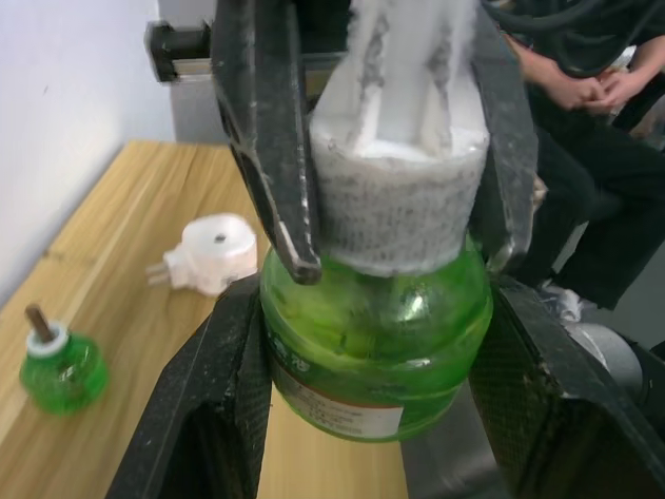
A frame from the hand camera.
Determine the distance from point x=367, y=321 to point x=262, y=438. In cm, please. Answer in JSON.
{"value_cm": 3.0}
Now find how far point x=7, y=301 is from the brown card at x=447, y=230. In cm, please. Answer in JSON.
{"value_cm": null}
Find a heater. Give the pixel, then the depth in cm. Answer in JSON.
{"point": [210, 253], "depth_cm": 29.5}
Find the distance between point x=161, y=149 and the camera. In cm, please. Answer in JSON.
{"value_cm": 49.7}
